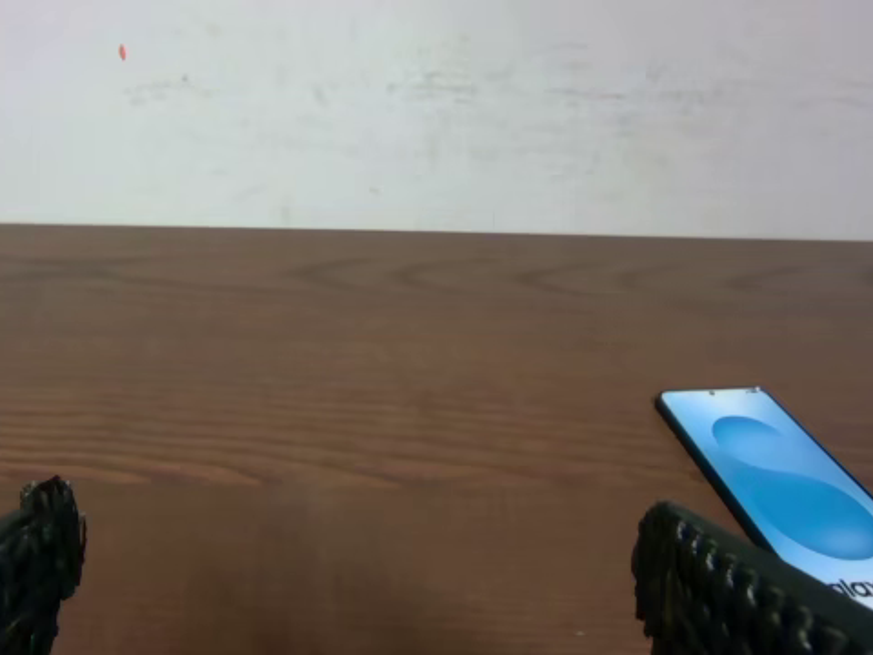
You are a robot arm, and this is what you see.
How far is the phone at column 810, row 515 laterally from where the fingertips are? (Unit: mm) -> right: 231 millimeters
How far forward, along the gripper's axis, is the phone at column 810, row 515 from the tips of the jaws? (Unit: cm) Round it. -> 16 centimeters
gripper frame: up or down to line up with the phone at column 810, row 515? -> down
